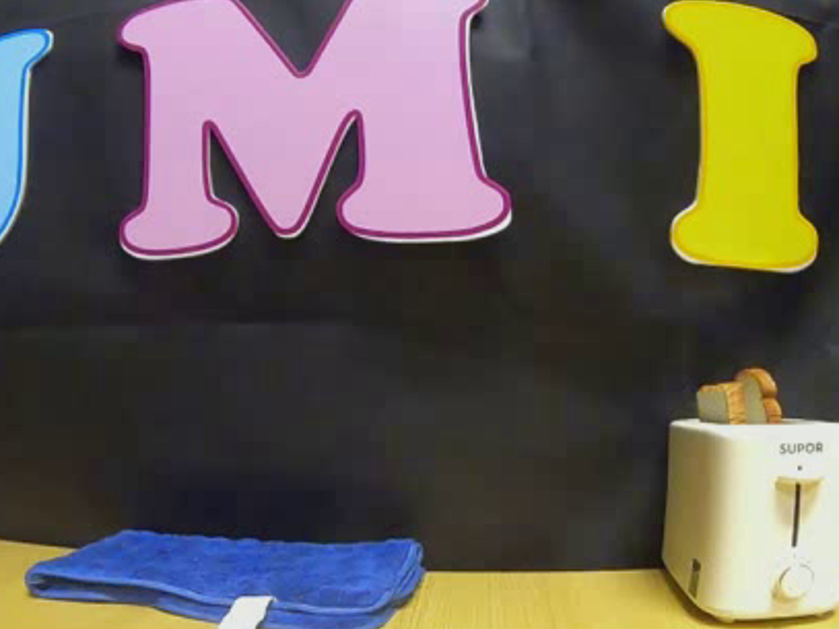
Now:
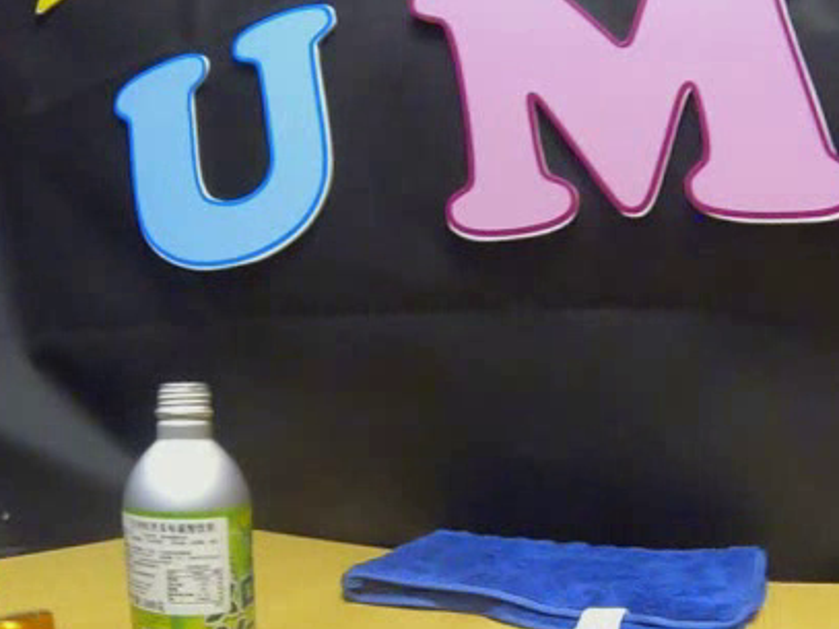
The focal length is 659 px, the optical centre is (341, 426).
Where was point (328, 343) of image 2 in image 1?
[12, 354]
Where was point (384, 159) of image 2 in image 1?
[76, 179]
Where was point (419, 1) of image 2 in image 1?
[127, 29]
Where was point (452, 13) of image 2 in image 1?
[152, 42]
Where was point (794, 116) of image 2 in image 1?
[451, 142]
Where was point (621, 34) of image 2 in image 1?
[302, 64]
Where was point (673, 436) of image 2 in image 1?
[323, 438]
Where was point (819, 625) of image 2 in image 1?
[465, 610]
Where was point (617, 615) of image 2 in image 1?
[264, 603]
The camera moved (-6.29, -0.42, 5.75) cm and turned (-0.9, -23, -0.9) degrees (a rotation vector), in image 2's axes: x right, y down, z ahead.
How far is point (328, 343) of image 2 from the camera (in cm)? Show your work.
Same point in image 1: (12, 354)
Lens distortion: too large to triangulate
Depth by eye ≈ 70.8 cm
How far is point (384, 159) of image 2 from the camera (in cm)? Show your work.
Same point in image 1: (76, 179)
Lens distortion: too large to triangulate
Depth by eye ≈ 61.2 cm
